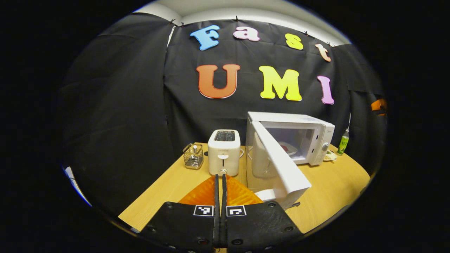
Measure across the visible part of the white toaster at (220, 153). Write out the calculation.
Real span ~ 10.5 cm
Endpoints: (208, 153), (239, 153)
Span in pixels = 239 - 208 = 31 px
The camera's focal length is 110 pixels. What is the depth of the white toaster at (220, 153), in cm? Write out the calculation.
Depth = focal length * real span / span in pixels = 110 * 10.5 / 31 = 37.3 cm
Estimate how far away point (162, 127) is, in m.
0.698
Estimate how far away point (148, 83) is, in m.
0.546
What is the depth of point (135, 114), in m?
0.504
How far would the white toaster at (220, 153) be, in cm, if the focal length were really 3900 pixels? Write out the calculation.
Depth = focal length * real span / span in pixels = 3900 * 10.5 / 31 = 1321.0 cm
